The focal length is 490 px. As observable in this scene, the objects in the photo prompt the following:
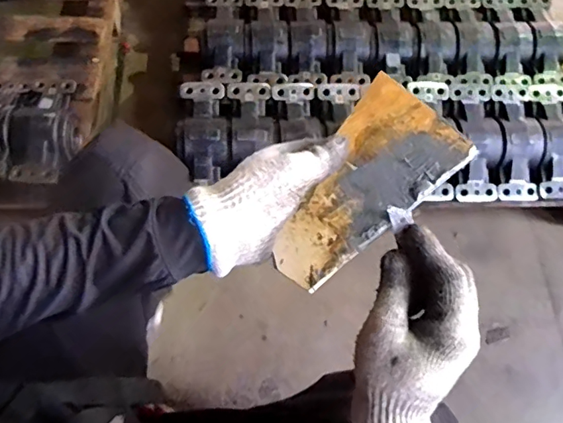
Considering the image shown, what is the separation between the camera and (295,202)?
37.6 cm

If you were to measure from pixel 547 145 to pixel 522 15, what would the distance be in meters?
0.347

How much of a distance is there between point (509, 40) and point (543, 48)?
0.075 m

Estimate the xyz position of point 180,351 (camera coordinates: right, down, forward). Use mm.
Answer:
(-191, 265, 921)

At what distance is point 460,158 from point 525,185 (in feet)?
2.044

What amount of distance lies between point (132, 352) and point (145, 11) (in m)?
1.064

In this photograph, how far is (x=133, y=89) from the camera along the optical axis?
3.937ft

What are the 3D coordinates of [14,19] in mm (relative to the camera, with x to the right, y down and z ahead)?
(-615, -441, 1120)

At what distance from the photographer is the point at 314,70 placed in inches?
39.90

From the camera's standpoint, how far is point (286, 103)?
0.919 meters

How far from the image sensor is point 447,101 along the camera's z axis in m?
0.934

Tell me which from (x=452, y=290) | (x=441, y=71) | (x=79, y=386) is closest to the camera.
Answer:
(x=452, y=290)

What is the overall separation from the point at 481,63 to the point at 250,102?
0.513 meters

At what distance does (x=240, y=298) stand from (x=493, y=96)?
2.076 feet

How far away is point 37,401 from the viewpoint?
50.1 centimetres

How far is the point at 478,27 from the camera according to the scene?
1039 mm

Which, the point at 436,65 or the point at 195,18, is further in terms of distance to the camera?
the point at 195,18

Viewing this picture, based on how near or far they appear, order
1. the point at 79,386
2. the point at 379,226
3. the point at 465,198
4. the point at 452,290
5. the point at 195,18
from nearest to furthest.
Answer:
1. the point at 452,290
2. the point at 379,226
3. the point at 79,386
4. the point at 465,198
5. the point at 195,18

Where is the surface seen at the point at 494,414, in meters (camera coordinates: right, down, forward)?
(0.377, 0.359, 0.861)

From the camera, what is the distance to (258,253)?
0.393 metres

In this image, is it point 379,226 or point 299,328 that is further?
point 299,328

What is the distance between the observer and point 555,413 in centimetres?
85.9

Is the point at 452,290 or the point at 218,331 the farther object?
the point at 218,331
